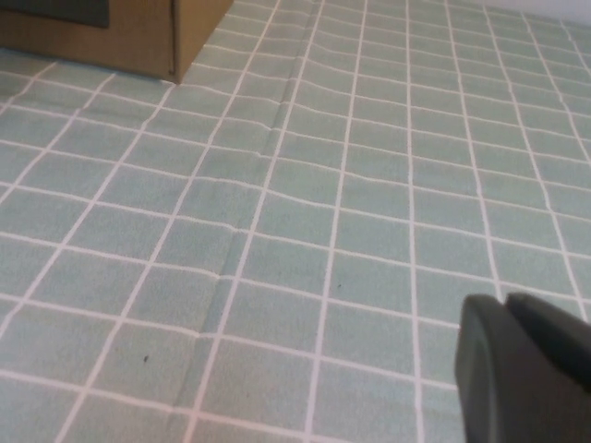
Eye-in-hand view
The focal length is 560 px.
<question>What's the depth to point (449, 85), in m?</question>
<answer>Around 0.506 m.</answer>
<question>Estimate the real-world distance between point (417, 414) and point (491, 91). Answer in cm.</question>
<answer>Around 35.6 cm, point to point.</answer>
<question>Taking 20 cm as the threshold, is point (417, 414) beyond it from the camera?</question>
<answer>yep</answer>
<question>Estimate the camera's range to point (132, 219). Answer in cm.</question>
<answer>Maybe 31.7 cm.</answer>
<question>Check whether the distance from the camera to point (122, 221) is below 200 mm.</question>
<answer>nope</answer>
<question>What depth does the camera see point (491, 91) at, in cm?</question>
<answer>Somewhere near 50.7 cm.</answer>
